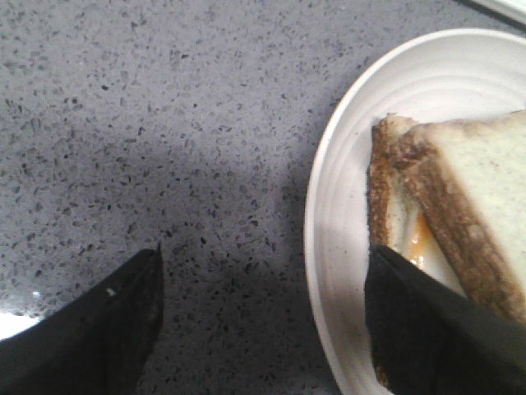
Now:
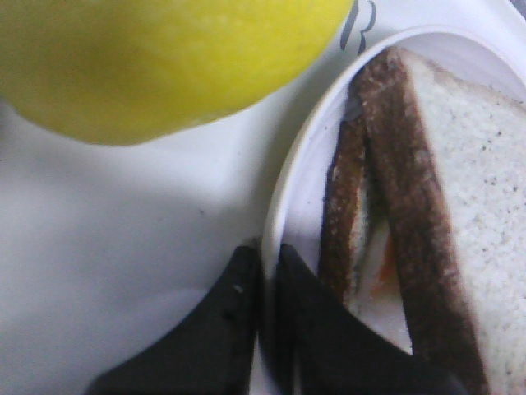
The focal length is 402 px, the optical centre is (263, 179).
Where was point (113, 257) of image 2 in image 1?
out of view
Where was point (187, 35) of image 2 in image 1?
out of view
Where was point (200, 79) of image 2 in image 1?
out of view
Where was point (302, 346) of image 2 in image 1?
on the gripper
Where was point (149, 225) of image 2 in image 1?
out of view
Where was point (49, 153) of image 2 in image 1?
out of view
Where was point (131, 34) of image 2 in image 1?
out of view
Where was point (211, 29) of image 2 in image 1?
out of view
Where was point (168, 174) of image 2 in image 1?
out of view
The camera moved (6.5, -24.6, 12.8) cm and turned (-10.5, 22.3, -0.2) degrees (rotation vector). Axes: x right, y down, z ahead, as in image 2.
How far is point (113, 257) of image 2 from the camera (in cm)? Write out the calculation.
Same point in image 1: out of view, so can't triangulate
Estimated depth ~ 10.6 cm
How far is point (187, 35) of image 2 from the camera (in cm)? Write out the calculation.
Same point in image 1: out of view, so can't triangulate
Estimated depth ~ 6.3 cm
